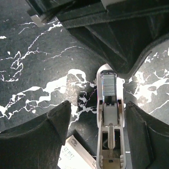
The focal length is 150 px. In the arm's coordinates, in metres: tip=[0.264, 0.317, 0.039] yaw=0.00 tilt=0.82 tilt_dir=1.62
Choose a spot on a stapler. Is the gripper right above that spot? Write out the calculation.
Stapler: pixel (110, 119)
Where the gripper would land: (98, 102)
Error right in the image ≈ 0.014 m
Error up in the image ≈ -0.015 m
Image right, in the arm's axes = (cos(yaw), sin(yaw)) = (cos(0.00), sin(0.00)) = (1.000, 0.000)
Image up, in the arm's axes = (-sin(yaw), cos(yaw)) = (0.000, 1.000)
Move = error right × image right + error up × image up = 0.014 × (1.000, 0.000) + (-0.015) × (0.000, 1.000) = (0.014, -0.015) m
Goal = tip + move = (0.264, 0.317) + (0.014, -0.015) = (0.278, 0.302) m
Length of the move = √(0.014² + (-0.015)²) = 0.021 m
Lined up (within 0.02 m)? 0.021 ≥ 0.02, so no
